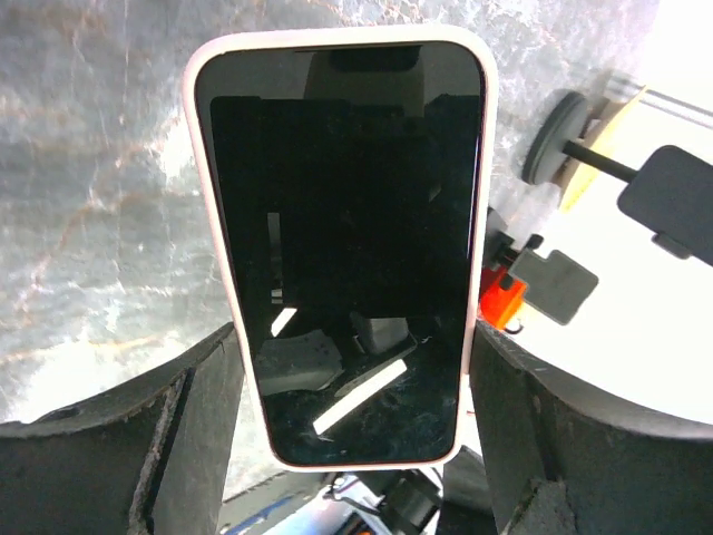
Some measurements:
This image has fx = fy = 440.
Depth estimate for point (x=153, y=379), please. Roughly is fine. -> 9 centimetres
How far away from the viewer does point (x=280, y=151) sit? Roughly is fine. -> 11 centimetres
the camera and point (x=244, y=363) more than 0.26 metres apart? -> no
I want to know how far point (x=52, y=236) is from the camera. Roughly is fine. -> 14 centimetres
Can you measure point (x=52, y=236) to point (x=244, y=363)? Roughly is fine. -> 7 centimetres
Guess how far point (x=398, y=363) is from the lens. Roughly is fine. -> 14 centimetres
